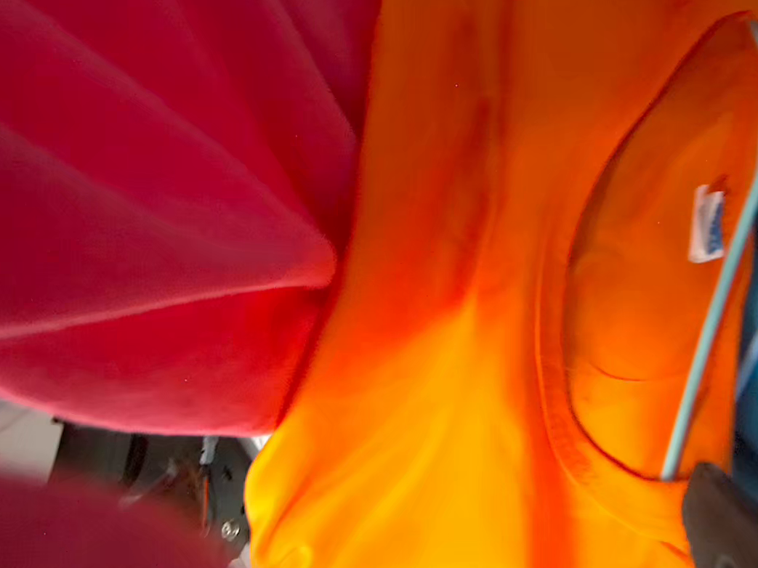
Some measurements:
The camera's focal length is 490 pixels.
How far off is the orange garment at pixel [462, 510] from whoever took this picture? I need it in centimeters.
18.6

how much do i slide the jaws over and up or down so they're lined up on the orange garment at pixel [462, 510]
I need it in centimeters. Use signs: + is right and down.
0.8, 9.0

